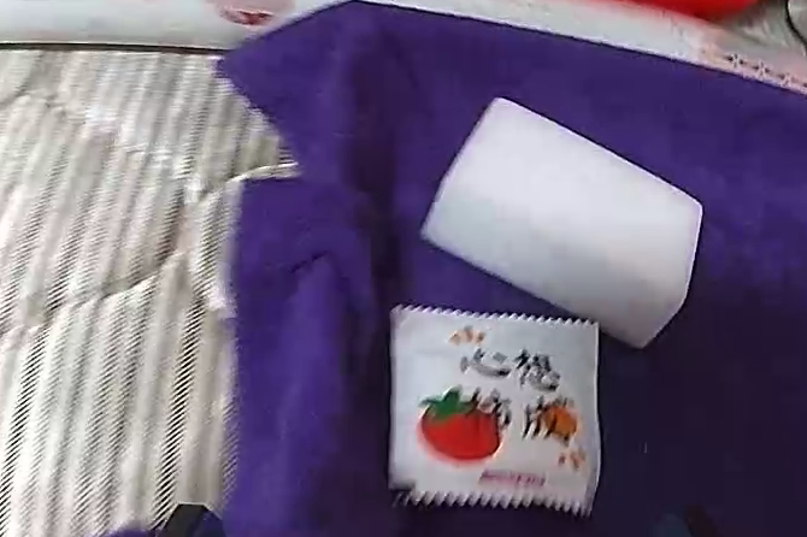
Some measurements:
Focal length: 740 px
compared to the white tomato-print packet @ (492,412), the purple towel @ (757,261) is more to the right in this shot.
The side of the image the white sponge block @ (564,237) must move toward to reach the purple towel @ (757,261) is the right.
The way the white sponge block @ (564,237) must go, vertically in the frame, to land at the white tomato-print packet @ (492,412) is down.
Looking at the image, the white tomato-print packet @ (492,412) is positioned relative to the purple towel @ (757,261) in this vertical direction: down.
